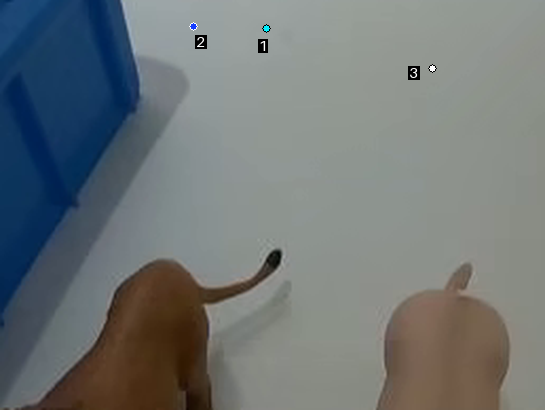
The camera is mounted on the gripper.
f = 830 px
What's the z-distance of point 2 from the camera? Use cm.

34.5 centimetres

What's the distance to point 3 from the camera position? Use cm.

31.7 centimetres

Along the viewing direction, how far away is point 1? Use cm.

34.1 centimetres

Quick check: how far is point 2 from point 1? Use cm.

2.9 centimetres

